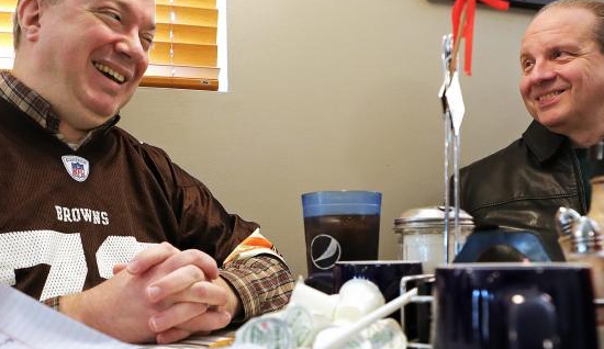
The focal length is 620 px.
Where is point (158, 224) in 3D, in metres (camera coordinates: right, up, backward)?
(-0.29, -0.10, -1.24)

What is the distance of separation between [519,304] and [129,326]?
20.9 inches

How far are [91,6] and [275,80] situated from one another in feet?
1.79

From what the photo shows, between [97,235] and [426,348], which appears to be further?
[97,235]

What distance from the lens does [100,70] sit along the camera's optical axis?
3.91ft

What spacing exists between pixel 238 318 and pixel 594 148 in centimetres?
59

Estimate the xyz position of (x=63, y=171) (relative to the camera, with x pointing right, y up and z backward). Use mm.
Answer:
(-427, 5, -1109)

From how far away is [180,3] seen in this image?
1578 mm

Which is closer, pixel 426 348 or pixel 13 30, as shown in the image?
pixel 426 348

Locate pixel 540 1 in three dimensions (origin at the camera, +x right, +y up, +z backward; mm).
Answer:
(718, 520, -1896)

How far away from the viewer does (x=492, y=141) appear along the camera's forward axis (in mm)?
1864

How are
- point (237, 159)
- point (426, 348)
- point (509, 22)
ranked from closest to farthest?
point (426, 348)
point (237, 159)
point (509, 22)

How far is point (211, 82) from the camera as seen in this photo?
1573mm

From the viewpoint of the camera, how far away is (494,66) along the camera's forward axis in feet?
6.15

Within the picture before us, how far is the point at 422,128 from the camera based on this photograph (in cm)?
176

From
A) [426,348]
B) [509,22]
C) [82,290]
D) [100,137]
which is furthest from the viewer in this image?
[509,22]

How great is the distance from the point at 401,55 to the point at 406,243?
111 centimetres

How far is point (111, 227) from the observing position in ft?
3.67

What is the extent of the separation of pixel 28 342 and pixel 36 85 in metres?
0.79

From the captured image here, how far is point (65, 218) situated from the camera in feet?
3.47

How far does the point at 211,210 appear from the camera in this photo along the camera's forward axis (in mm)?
1346

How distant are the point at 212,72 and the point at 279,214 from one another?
40 cm

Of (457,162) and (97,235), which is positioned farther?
(97,235)
